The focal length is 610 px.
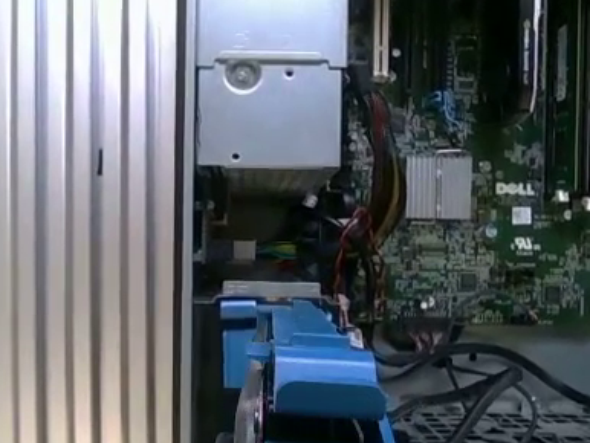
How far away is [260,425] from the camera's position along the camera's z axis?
0.388ft

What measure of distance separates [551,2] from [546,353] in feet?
0.77

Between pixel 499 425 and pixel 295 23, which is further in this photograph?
pixel 499 425

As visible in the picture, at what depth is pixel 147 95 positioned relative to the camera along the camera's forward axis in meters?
0.43

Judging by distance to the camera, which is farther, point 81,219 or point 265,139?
point 81,219

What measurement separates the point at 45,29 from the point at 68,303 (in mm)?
193

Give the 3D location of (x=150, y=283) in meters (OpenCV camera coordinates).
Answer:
(-0.101, 0.043, 0.417)

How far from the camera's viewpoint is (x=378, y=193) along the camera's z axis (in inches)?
13.80

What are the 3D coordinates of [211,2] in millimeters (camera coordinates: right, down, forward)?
(-36, -94, 266)

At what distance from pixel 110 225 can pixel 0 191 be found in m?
0.08

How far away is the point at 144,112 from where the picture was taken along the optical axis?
1.395 ft

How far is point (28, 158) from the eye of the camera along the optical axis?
0.41 m

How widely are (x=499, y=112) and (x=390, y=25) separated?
92 millimetres

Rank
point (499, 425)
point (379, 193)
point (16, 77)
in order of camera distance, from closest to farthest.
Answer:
point (379, 193), point (499, 425), point (16, 77)

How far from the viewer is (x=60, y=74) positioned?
0.42 m

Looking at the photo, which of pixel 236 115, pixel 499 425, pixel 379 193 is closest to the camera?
pixel 236 115

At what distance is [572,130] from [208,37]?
0.833 feet

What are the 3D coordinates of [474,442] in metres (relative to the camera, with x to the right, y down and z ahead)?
(0.104, 0.128, 0.350)

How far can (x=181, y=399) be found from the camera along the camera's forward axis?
0.833 feet

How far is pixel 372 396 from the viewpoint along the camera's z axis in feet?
0.35

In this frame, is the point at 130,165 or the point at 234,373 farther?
the point at 130,165

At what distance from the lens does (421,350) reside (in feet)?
1.33

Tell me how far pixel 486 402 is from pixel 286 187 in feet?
0.50
